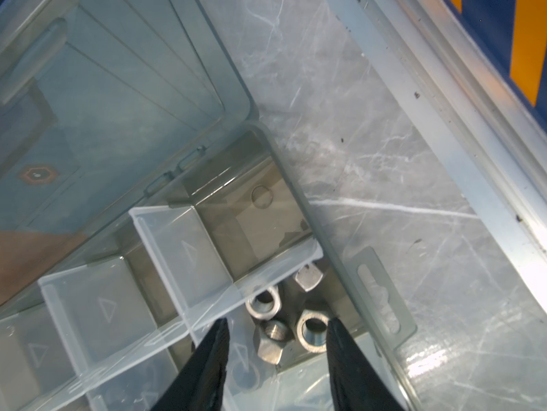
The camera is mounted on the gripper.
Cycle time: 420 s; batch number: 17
**Which is closer: pixel (x=174, y=120), pixel (x=10, y=146)? Reply in plain English.**
Pixel (x=174, y=120) is nearer the lens.

**Which of these two is further from the camera: the spot at (x=471, y=177), pixel (x=141, y=59)? Reply in plain English.**
Pixel (x=141, y=59) is further.

**At what distance from the camera does pixel (x=398, y=142) appear? [centimeters] Reply in plain English.**
Looks like 14.0 centimetres.

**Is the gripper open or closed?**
Open

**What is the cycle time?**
The cycle time is 420 s.

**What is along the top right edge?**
A silver metal rail

**If I'm looking through this camera, how far away is pixel (x=346, y=310)? [centimeters] Reply in plain English.**
It's roughly 15.0 centimetres from the lens.

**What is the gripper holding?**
The gripper isn't holding anything.

